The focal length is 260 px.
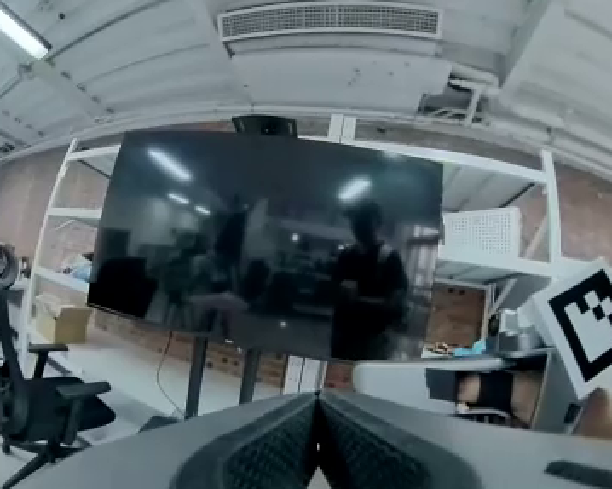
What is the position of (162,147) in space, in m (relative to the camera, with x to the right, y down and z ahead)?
(-0.520, -0.363, 0.854)

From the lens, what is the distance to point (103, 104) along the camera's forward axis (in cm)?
222.4

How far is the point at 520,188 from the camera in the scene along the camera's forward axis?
1011 mm

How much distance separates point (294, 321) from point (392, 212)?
0.450 meters

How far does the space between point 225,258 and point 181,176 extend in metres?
0.334

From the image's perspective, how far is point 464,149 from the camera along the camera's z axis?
1.631m

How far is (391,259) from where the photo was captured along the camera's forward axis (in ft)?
2.442

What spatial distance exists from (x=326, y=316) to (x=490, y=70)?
1941 mm

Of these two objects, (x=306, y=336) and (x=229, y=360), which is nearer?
(x=306, y=336)

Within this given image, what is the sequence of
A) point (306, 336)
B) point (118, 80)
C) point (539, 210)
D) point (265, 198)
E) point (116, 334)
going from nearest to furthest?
point (306, 336)
point (265, 198)
point (539, 210)
point (116, 334)
point (118, 80)

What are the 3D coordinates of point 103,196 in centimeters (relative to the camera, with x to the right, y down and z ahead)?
(-197.7, -50.5, 214.6)

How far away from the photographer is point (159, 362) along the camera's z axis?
4.693ft

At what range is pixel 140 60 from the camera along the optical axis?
1701 millimetres

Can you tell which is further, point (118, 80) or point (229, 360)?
point (118, 80)

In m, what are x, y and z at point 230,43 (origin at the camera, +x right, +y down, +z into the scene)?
(-0.469, -1.267, 1.377)

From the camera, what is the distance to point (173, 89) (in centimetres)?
204.7

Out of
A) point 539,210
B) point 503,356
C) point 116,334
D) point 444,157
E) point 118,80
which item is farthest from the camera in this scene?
point 118,80

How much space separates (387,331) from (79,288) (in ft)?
5.071

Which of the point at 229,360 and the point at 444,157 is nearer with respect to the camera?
the point at 444,157

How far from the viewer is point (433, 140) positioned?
1676mm

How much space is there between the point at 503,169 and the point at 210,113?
2019mm

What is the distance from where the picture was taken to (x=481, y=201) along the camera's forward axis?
1254mm

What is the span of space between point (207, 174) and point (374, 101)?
4.341 ft
